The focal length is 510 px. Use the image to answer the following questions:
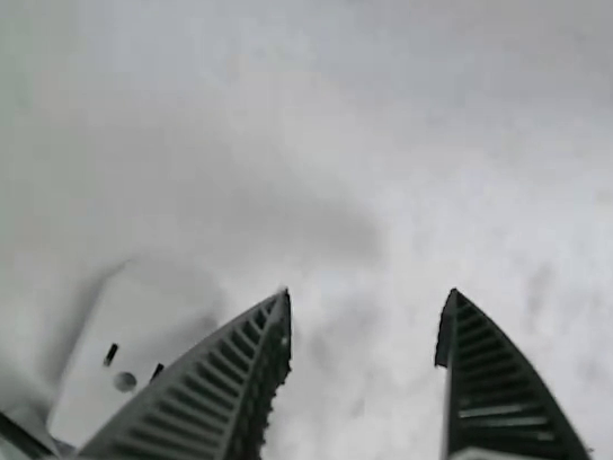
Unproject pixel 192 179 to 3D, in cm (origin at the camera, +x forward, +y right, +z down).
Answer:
(12.9, -2.9, -1.3)

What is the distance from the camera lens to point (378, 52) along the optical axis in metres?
0.118

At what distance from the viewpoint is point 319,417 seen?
0.148 m

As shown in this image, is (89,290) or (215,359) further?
(89,290)

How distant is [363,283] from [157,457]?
74 millimetres

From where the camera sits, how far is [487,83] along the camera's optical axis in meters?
0.120

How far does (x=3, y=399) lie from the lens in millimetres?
145

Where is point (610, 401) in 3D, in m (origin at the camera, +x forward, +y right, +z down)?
(0.147, 0.086, 0.049)

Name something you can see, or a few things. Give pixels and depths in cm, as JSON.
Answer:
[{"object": "socket block", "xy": [131, 353], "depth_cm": 12.7}]

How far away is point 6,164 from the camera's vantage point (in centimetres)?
12.7

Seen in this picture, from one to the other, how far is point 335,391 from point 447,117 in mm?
80

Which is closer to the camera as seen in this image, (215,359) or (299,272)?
(215,359)

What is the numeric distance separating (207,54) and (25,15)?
42 mm

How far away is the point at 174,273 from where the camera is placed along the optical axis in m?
0.135

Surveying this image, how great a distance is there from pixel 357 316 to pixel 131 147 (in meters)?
0.073

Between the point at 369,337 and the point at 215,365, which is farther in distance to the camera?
the point at 369,337

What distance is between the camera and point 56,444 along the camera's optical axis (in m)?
0.136

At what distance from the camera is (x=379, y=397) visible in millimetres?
146
